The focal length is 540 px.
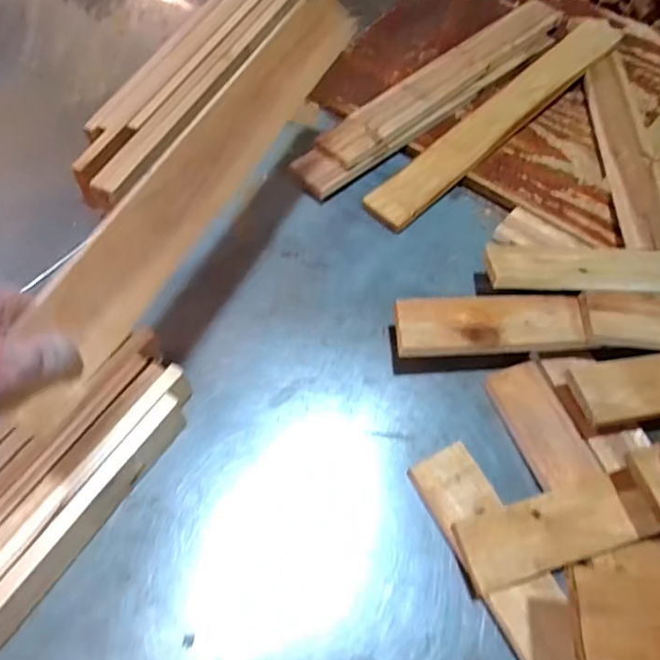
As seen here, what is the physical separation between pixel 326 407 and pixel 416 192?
0.947ft

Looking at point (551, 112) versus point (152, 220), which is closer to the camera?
point (152, 220)

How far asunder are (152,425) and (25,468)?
0.102m

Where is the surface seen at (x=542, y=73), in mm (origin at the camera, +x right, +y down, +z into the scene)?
(301, -364, 771)

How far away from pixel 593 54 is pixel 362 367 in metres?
0.595

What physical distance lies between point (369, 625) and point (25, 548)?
0.915ft

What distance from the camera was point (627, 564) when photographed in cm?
46.7

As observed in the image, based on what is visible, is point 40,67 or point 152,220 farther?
point 40,67

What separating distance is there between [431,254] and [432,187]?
3.27 inches

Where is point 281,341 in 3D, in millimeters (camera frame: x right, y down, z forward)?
(-52, 12, 580)

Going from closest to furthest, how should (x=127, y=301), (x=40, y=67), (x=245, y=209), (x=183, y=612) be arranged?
(x=127, y=301) < (x=183, y=612) < (x=245, y=209) < (x=40, y=67)

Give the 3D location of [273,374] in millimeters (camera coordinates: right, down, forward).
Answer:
(-58, 46, 561)

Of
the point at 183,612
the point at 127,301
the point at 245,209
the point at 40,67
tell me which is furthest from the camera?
the point at 40,67

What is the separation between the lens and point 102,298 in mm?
391

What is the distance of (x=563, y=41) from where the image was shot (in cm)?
79.6

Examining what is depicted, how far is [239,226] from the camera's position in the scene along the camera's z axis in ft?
2.103

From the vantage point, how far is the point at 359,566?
478 mm

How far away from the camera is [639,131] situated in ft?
2.326

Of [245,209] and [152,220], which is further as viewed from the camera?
[245,209]

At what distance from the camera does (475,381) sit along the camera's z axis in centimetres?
56.5

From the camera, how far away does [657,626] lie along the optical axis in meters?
0.353

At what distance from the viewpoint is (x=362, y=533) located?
19.33 inches

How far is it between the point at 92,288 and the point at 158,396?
12.7 centimetres
